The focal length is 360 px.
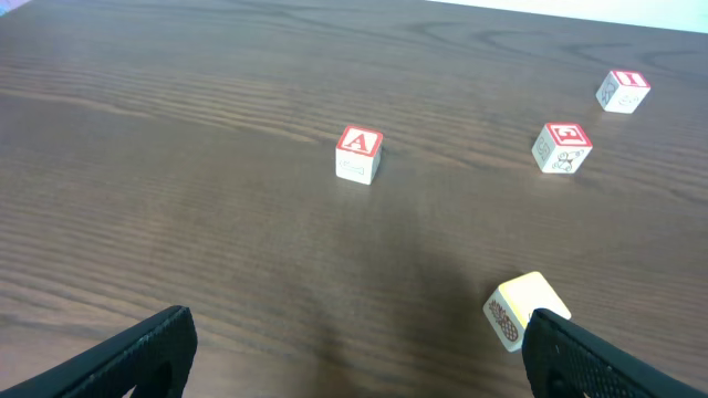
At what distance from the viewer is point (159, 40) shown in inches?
16.66

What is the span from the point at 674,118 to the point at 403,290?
35.6 cm

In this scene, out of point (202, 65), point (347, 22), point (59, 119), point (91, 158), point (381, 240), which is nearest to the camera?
point (381, 240)

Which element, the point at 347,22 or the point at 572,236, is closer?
the point at 572,236

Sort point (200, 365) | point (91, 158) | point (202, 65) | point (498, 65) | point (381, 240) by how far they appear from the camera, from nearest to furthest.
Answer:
point (200, 365) → point (381, 240) → point (91, 158) → point (202, 65) → point (498, 65)

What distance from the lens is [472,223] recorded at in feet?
0.883

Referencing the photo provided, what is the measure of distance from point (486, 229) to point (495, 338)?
8.1 centimetres

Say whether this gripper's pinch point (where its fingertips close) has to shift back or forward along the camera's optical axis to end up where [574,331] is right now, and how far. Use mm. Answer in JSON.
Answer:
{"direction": "back", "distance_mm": 17}

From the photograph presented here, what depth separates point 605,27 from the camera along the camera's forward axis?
49.6 cm

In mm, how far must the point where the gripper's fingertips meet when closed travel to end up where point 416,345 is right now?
131

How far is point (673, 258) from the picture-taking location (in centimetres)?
25.7

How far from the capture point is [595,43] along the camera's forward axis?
1.521 ft

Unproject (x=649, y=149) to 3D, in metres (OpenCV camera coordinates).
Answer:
(0.275, -0.047, 0.332)

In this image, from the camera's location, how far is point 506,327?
0.665ft

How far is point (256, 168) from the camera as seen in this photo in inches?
11.64

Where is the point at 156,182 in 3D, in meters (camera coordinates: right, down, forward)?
(-0.157, -0.013, 0.282)

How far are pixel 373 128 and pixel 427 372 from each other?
0.695ft

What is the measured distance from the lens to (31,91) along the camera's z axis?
1.148 ft

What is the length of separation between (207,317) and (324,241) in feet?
0.289

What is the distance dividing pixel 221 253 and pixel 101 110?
0.214 m

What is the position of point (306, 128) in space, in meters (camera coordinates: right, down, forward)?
(-0.045, -0.065, 0.331)

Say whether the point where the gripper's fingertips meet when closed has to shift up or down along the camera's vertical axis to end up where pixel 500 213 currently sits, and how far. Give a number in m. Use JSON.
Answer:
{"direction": "up", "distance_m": 0.023}

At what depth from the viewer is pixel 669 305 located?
23.3 cm

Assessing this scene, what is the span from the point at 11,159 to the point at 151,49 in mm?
190

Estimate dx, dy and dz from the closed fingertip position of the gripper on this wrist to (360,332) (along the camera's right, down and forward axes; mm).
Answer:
(3, 45, 118)

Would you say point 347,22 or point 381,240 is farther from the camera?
point 347,22

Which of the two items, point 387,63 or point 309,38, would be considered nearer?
point 387,63
